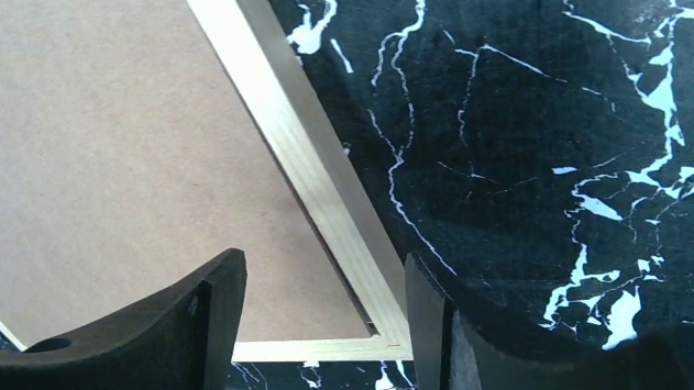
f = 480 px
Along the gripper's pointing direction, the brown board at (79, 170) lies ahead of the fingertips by 2.5 inches.
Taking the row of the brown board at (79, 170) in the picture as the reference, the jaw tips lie below it.
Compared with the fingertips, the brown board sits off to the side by 4.3 inches left.
